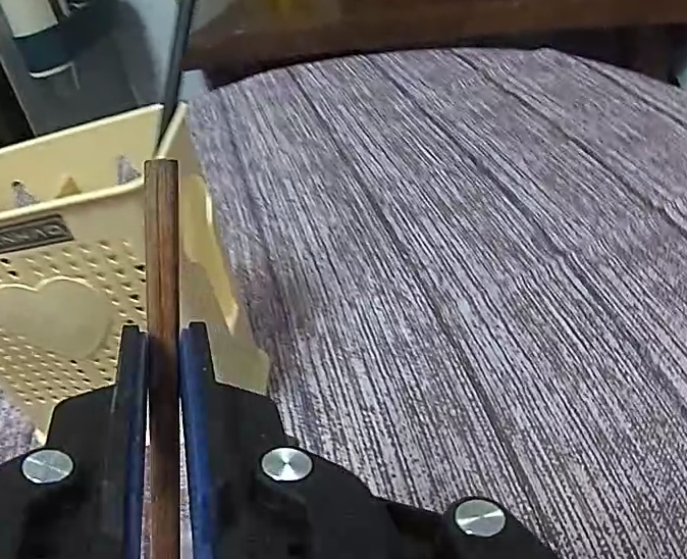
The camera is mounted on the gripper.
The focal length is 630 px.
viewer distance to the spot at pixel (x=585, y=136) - 44.2cm
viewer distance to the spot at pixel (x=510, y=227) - 38.6cm
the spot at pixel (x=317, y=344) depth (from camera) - 34.9cm
